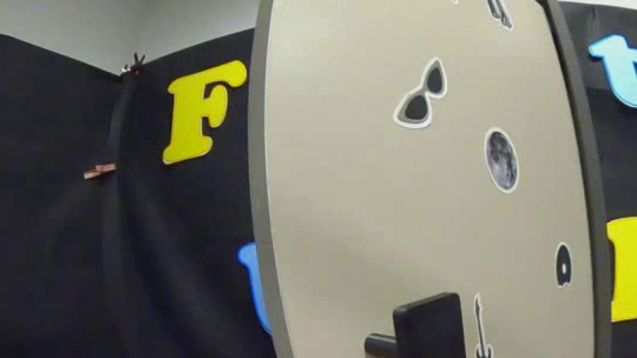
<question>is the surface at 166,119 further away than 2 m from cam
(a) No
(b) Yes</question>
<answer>a</answer>
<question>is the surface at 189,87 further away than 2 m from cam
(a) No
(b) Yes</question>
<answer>a</answer>
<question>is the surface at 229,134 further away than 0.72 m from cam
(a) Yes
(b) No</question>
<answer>a</answer>
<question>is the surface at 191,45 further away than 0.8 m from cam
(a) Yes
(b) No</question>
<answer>a</answer>
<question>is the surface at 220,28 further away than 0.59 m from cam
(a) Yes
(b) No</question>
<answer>a</answer>
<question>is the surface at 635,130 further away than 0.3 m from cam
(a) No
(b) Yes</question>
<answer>b</answer>
